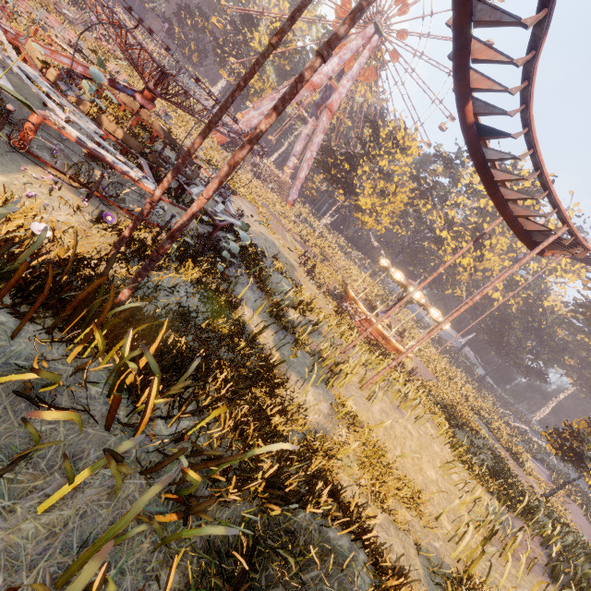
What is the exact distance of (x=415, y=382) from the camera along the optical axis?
22.9 metres

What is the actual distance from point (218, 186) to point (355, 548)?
5.67 metres

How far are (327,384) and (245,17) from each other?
60.1m

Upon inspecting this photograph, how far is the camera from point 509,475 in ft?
55.7

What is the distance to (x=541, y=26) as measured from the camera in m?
5.61

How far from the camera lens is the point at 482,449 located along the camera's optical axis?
727 inches

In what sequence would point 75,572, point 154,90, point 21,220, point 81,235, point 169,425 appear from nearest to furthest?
point 75,572, point 169,425, point 21,220, point 81,235, point 154,90

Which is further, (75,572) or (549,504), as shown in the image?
(549,504)

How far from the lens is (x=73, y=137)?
25.6ft

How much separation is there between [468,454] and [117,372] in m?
18.6

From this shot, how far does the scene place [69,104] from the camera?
30.0 ft

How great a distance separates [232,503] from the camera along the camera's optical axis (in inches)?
134

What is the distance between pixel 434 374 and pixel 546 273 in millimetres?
50972

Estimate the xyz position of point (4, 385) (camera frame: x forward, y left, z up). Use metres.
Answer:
(2.69, 2.65, -0.82)

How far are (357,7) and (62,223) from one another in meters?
6.69

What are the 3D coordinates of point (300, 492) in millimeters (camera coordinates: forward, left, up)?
(4102, -70, -2737)

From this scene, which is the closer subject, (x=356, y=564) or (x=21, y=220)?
(x=356, y=564)

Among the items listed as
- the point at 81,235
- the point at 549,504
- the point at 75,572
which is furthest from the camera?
the point at 549,504

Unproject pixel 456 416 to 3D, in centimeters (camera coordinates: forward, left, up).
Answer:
(2141, -1167, -880)

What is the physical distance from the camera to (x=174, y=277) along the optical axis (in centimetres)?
839

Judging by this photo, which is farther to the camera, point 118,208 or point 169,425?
point 118,208

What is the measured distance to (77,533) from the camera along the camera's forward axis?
8.24ft

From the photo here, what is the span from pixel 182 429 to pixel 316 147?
50.4 meters
